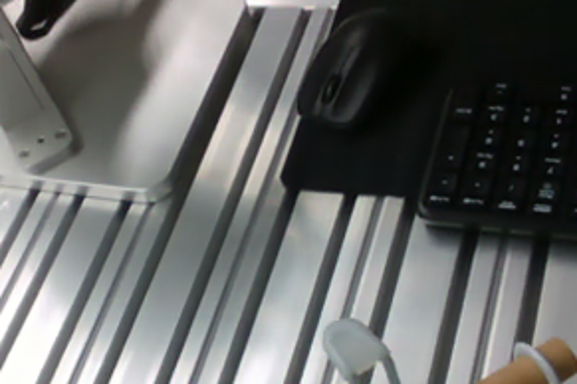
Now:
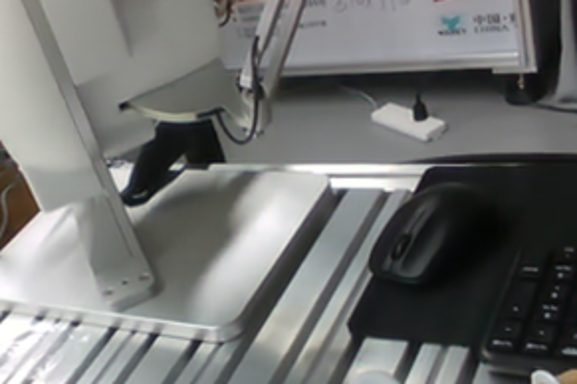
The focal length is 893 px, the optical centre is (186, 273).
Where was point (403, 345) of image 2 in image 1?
[338, 198]
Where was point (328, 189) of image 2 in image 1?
[244, 11]
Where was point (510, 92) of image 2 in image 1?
out of view
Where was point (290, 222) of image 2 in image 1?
[209, 58]
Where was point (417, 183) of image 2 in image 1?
[338, 1]
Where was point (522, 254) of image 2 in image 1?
[454, 93]
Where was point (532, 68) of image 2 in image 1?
out of view
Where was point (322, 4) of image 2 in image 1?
out of view
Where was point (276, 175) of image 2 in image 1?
out of view
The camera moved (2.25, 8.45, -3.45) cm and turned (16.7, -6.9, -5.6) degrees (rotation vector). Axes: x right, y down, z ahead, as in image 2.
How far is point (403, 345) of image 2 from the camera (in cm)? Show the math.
In image 1: (338, 198)
Lens distortion: small
Without the rotation = (338, 198) rotated by (-16.7, 6.9, 5.6) degrees = (450, 484)
Shift in y = 484 − 345 = 139 px
Pixels from centre = 484 − 273 = 211 px
Depth = (focal length × move down − pixels from centre × move ahead) / shift = (893 × 8.45 − 211 × (-3.45)) / 139 = (7545.85 − (-727.95)) / 139 = 8273.8 / 139 = 59.5 cm
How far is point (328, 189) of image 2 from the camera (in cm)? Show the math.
In image 1: (244, 11)
Lens distortion: small
Without the rotation = (244, 11) rotated by (-16.7, 6.9, 5.6) degrees = (362, 288)
Shift in y = 288 − 189 = 99 px
Pixels from centre = 288 − 273 = 15 px
Depth = (focal length × move down − pixels from centre × move ahead) / shift = (893 × 8.45 − 15 × (-3.45)) / 99 = (7545.85 − (-51.75)) / 99 = 7597.6 / 99 = 76.7 cm
